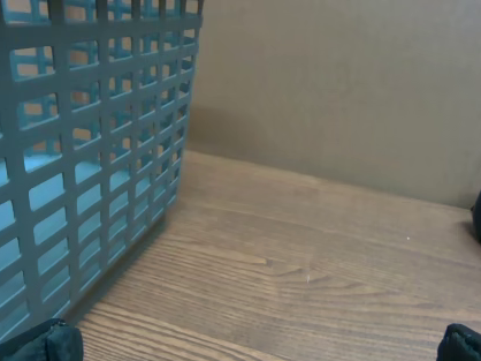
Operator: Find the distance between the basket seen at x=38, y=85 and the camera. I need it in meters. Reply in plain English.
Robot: Seen from the camera, the basket lies at a depth of 0.178 m.
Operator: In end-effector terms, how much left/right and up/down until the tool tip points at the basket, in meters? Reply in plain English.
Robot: Aiming the tool tip at the basket without moving forward requires 0.105 m left and 0.047 m up.
